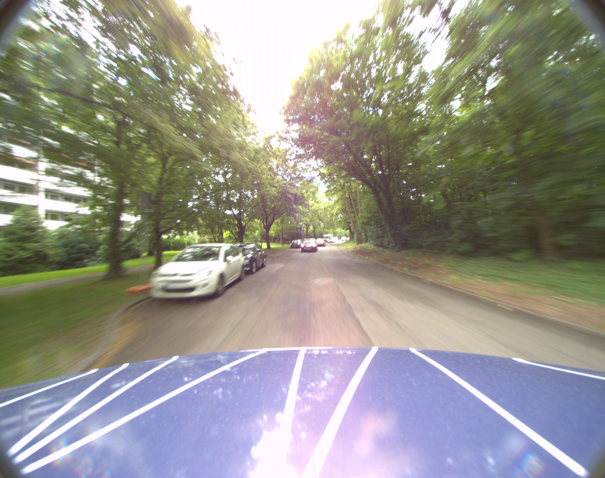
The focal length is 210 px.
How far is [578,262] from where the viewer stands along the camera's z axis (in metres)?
5.89

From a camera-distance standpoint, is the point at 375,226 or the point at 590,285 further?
the point at 375,226

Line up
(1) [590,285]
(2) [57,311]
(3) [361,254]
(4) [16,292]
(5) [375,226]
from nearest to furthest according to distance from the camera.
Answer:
1. (1) [590,285]
2. (2) [57,311]
3. (4) [16,292]
4. (3) [361,254]
5. (5) [375,226]

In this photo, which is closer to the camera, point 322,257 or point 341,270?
point 341,270

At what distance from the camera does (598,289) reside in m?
4.50

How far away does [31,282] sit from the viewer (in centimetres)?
1048

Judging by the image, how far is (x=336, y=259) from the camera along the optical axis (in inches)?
684

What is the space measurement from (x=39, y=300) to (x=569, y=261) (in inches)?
632

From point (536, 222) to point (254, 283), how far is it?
369 inches

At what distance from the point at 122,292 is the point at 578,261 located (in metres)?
14.0

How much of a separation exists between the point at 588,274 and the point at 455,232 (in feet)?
20.7

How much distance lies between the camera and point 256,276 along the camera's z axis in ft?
33.7

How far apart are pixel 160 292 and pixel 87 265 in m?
24.2

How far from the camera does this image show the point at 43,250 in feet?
54.8

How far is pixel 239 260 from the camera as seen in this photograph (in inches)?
326

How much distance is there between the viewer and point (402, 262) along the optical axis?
12.0m

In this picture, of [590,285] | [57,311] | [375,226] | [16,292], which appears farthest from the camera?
[375,226]

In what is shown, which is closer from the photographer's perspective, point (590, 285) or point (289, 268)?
point (590, 285)

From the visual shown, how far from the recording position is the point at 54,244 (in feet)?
59.1

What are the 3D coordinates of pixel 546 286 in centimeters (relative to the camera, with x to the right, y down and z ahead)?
(570, 106, 500)

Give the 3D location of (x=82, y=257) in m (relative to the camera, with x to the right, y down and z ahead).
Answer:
(-22.31, 1.65, 21.39)

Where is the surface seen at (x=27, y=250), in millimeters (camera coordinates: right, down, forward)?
(-21898, 697, 16849)

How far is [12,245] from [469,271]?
29.5m
